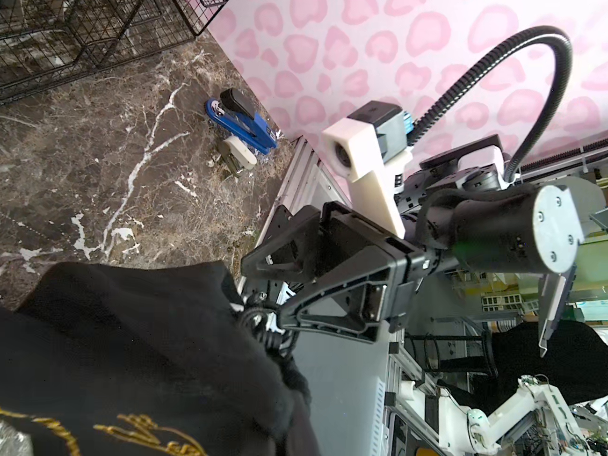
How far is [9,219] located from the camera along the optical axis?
11.50 inches

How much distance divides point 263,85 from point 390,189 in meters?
0.59

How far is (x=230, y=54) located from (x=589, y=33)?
632 mm

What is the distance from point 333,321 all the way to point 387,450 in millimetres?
698

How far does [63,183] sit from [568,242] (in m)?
0.47

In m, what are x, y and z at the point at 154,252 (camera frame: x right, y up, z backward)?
(-0.202, -0.031, -0.407)

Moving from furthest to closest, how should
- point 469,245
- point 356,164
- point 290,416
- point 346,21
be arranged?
point 346,21
point 469,245
point 356,164
point 290,416

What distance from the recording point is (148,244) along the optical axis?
40.2 cm

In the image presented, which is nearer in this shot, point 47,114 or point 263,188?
point 47,114

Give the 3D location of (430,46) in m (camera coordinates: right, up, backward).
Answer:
(0.227, 0.309, -0.592)

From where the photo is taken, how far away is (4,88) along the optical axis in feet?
1.02

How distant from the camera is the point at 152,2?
496 mm

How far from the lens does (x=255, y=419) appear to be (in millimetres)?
79

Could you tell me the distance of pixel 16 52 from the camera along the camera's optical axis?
328 mm

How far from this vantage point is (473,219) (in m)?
0.25

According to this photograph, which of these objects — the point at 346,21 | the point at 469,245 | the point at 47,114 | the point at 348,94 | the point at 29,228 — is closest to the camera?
the point at 469,245

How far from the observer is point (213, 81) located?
57.0 cm

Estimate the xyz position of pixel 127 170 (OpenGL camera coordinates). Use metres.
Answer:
(-0.238, 0.071, -0.402)

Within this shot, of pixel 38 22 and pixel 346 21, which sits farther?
pixel 346 21

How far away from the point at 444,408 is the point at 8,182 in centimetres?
111.9

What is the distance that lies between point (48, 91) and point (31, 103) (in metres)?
0.03

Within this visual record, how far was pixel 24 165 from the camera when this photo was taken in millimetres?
312

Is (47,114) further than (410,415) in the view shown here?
No
